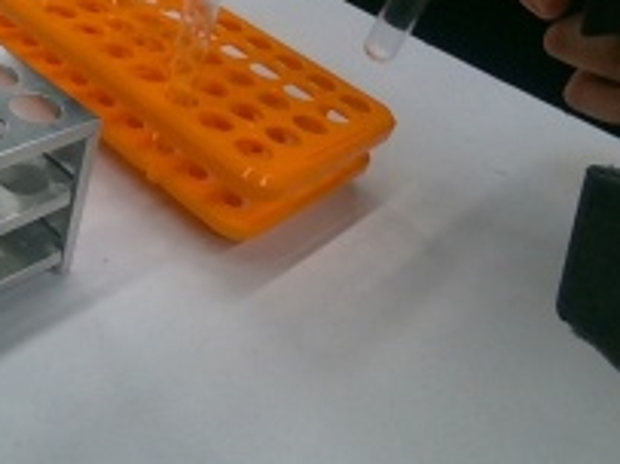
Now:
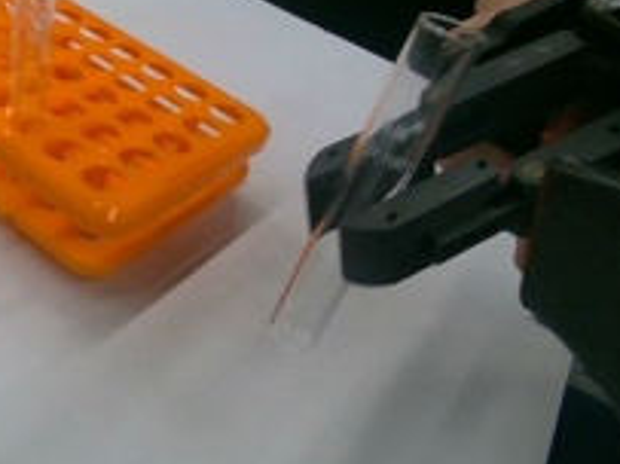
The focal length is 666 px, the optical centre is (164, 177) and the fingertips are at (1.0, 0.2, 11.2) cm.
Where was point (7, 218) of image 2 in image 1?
[157, 183]
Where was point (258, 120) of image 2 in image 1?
[384, 112]
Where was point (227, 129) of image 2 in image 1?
[357, 118]
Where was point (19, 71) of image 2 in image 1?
[174, 52]
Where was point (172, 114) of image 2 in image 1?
[306, 101]
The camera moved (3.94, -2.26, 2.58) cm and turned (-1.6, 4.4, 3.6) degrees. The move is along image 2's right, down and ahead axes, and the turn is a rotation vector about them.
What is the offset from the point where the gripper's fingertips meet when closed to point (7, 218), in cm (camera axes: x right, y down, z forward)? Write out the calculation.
Match in image 1: (157, 183)
Lens distortion: small
Corrected for the turn = (157, 183) rotated by (1.6, -4.4, -3.6) degrees = (106, 166)
Parallax in x = 106 - 7 = 99 px
Pixels from centre = 106 - 164 = -58 px
Depth = (focal length * move right - pixels from centre * move ahead) / parallax = (666 * 3.94 - (-58) * 2.58) / 99 = (2624.04 - (-149.64)) / 99 = 2773.68 / 99 = 28.0 cm
Right of the camera = (x - centre x) * depth / focal length = (7 - 164) * 28.0 / 666 = -6.6 cm
Down from the camera = (y - centre y) * depth / focal length = (218 - 177) * 28.0 / 666 = 1.7 cm
From the fingertips = (right, down, depth) - fingertips = (-6.6, 1.7, 28.0) - (1.0, 0.2, 11.2) = (-7.6, 1.5, 16.8) cm
If I closed now, would that point be between the fingertips? no
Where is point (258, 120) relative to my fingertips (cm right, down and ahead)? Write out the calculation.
Match in image 1: (384, 112)
Lens distortion: small
Corrected for the turn = (384, 112) rotated by (1.6, -4.4, -3.6) degrees = (324, 83)
Parallax in x = 324 - 258 = 66 px
Pixels from centre = 324 - 164 = 160 px
Depth = (focal length * move right - pixels from centre * move ahead) / parallax = (666 * 3.94 - 160 * 2.58) / 66 = (2624.04 - 412.8) / 66 = 2211.24 / 66 = 33.5 cm
Right of the camera = (x - centre x) * depth / focal length = (258 - 164) * 33.5 / 666 = 4.7 cm
Down from the camera = (y - centre y) * depth / focal length = (120 - 177) * 33.5 / 666 = -2.9 cm
From the fingertips = (right, down, depth) - fingertips = (4.7, -2.9, 33.5) - (1.0, 0.2, 11.2) = (3.7, -3.1, 22.3) cm
If I closed now, would that point be between the fingertips? no
